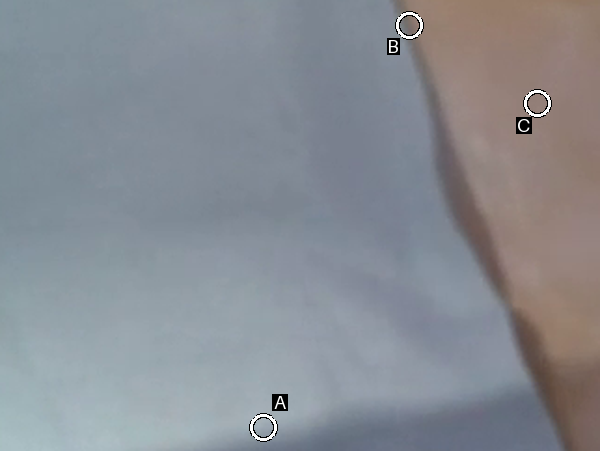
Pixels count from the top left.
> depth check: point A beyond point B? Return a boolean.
true
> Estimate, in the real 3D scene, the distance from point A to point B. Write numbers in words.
two inches
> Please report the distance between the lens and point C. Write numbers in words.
three inches
